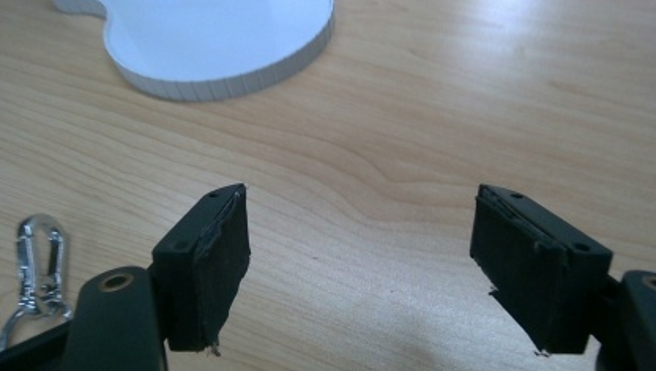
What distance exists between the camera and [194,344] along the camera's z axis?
0.221ft

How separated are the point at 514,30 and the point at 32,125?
13.00 inches

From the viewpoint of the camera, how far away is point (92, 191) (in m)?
0.185

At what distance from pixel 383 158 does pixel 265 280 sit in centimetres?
8.8

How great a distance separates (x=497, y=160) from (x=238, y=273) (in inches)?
6.01

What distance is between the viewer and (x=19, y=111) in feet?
0.735

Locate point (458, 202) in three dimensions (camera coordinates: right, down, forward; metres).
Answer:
(0.064, 0.009, 0.169)

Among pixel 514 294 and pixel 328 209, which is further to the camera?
pixel 328 209

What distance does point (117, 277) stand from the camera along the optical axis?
0.214 ft

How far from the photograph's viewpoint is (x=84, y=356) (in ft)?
0.159

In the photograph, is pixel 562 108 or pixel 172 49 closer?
pixel 562 108

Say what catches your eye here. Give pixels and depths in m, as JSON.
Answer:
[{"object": "clip", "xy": [35, 270], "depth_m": 0.144}]

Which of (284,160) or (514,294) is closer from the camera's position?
(514,294)

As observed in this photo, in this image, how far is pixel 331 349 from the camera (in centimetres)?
13.6

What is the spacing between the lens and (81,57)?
253mm

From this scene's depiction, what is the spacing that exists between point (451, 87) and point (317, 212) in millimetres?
120

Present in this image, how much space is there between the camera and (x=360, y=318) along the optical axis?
14.2cm

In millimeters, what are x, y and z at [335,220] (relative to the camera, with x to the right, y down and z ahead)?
(3, 17, 168)
